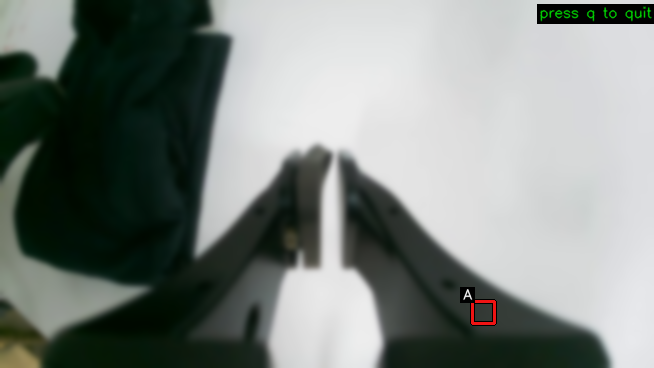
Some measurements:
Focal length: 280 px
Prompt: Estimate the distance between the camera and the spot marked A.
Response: around 0.05 metres

